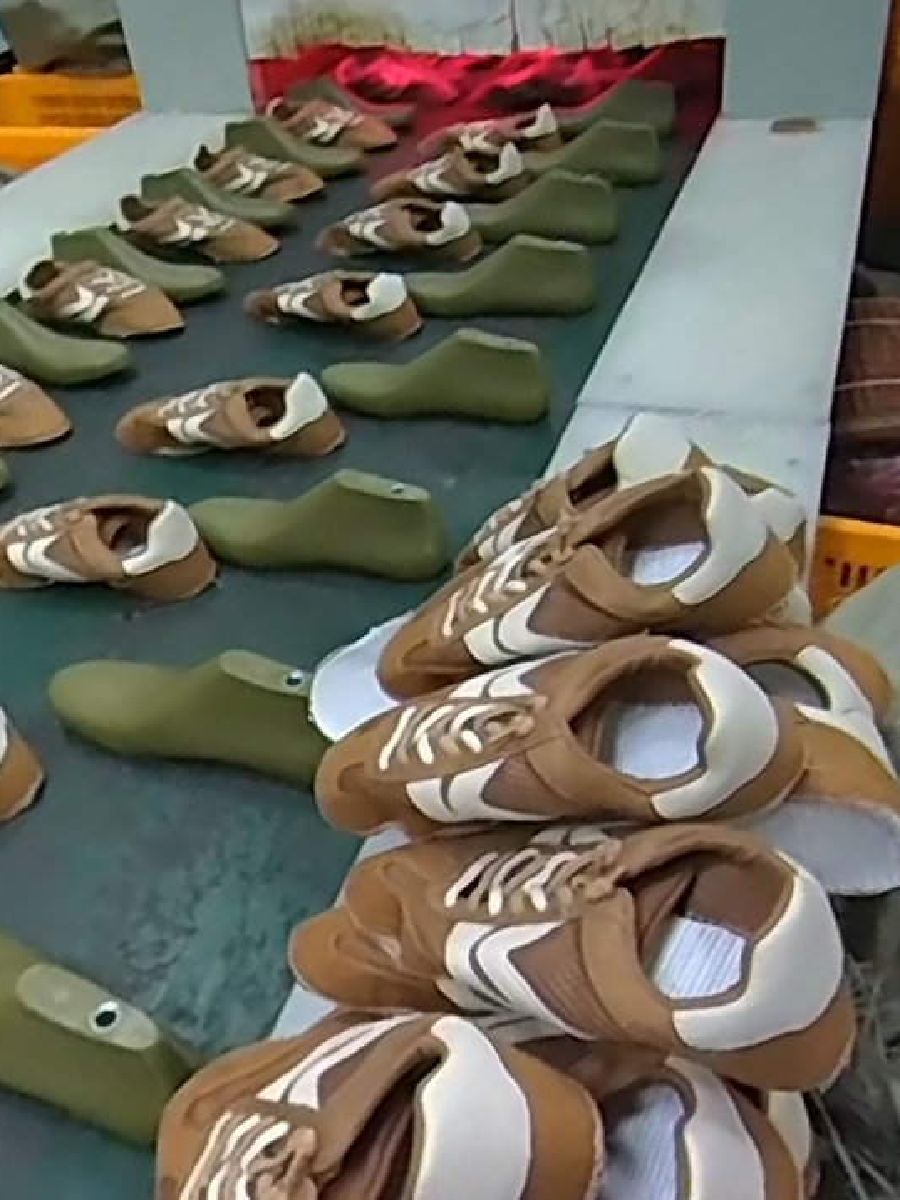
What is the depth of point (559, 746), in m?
0.499
